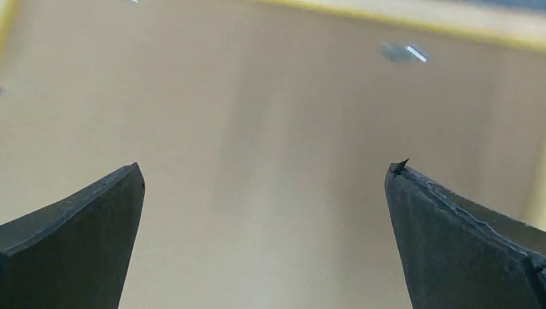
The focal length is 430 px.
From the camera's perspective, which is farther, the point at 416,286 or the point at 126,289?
the point at 126,289

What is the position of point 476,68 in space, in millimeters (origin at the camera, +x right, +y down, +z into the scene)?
(115, -49, 241)

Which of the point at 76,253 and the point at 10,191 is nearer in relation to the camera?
the point at 76,253

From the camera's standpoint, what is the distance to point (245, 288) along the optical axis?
274mm

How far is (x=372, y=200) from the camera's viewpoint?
254 mm

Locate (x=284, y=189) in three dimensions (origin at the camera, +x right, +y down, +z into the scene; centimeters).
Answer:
(0.7, 2.1, 27.2)

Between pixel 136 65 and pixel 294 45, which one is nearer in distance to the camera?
pixel 294 45

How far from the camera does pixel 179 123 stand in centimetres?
30.2

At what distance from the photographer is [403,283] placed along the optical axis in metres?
0.245

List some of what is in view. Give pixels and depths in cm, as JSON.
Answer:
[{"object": "brown backing board", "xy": [246, 105], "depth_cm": 28.6}]

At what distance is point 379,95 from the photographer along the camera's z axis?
25.8 centimetres

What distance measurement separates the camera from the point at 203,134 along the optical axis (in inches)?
11.59

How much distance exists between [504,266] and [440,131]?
0.178 metres

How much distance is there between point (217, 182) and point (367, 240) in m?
0.102

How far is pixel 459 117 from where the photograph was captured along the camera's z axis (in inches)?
9.54

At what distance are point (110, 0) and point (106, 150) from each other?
12.0 cm

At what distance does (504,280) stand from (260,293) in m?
0.208

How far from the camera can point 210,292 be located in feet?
0.923
